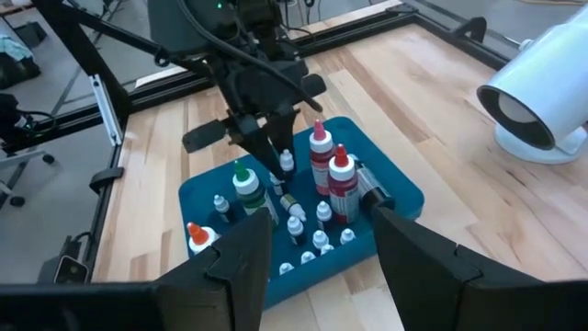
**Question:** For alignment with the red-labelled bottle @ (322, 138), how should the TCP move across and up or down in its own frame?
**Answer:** Right: 0.020 metres / down: 0.035 metres

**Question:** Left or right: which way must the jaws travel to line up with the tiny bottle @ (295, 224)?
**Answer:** Left

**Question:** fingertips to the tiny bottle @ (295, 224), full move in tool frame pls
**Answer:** Left: 0.011 metres / down: 0.130 metres / forward: 0.208 metres

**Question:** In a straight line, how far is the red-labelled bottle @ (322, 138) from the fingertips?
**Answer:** 0.246 metres

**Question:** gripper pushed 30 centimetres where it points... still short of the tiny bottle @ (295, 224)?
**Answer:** No

